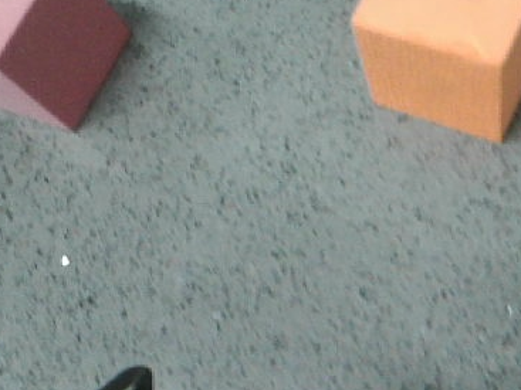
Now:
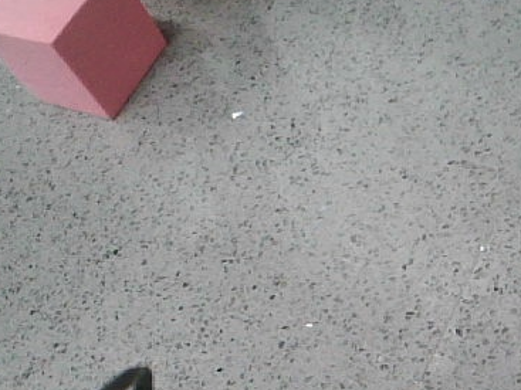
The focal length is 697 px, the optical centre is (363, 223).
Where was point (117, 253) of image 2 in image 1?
[91, 301]
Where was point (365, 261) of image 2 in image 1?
[376, 321]
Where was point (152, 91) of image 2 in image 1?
[118, 96]
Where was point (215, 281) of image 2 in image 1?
[206, 340]
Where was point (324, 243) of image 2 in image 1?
[328, 297]
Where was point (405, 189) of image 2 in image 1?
[417, 232]
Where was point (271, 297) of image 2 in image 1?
[272, 361]
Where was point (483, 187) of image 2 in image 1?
[506, 234]
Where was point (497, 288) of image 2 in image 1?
out of view
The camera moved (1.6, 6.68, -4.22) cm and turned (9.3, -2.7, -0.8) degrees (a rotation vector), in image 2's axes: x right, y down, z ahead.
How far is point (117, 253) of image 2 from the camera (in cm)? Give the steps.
Same point in image 1: (91, 301)
Lens distortion: small
With the camera's turn undone = (91, 301) rotated by (-9.3, 2.7, 0.8) degrees = (119, 413)
Parallax in y = 413 − 253 = 160 px
Pixels from centre = 413 − 223 = 190 px
Depth = (focal length × move down − pixels from centre × move ahead) ÷ parallax = (697 × 6.68 − 190 × (-4.22)) ÷ 160 = (4655.96 − (-801.8)) ÷ 160 = 5457.76 ÷ 160 = 34.1 cm
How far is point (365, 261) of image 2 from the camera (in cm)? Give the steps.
Same point in image 1: (376, 321)
Lens distortion: small
With the camera's turn undone = (376, 321) rotated by (-9.3, 2.7, 0.8) degrees = (408, 441)
Parallax in y = 441 − 261 = 180 px
Pixels from centre = 441 − 223 = 218 px
Depth = (focal length × move down − pixels from centre × move ahead) ÷ parallax = (697 × 6.68 − 218 × (-4.22)) ÷ 180 = (4655.96 − (-919.96)) ÷ 180 = 5575.92 ÷ 180 = 31.0 cm
